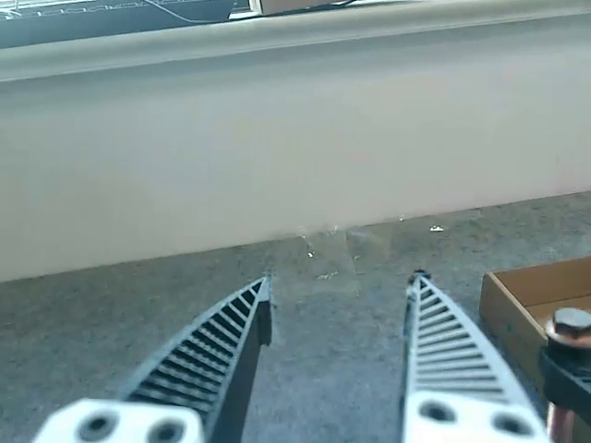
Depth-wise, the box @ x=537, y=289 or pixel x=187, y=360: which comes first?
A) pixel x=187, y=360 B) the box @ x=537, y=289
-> A)
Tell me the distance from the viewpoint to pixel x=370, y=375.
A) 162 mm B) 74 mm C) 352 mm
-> C)
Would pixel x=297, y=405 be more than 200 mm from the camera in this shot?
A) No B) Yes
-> B)
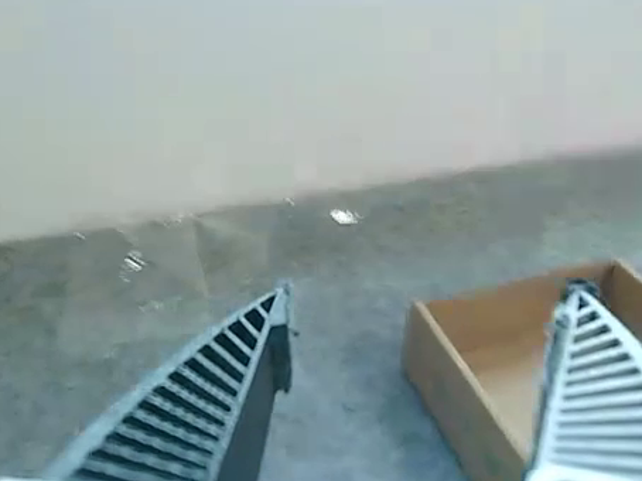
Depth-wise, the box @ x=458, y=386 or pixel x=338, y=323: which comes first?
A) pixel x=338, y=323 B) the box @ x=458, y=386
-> B)
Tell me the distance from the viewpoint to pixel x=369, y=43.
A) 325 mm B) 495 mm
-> B)
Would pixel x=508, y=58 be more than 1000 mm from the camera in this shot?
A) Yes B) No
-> B)
